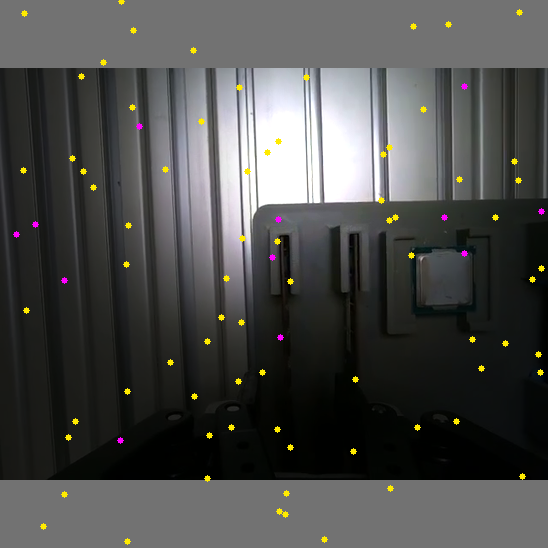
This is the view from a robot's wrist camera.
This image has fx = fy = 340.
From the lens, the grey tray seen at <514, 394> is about 0.201 m away.
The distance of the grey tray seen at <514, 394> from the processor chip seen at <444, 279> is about 0.088 m.
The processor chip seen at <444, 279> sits 0.184 m from the camera.
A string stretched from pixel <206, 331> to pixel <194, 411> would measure 0.050 m.
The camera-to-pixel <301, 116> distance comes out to 0.197 m.
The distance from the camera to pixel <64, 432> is 0.202 m.
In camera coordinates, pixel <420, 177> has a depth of 0.200 m.
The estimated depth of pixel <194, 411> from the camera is 0.204 m.
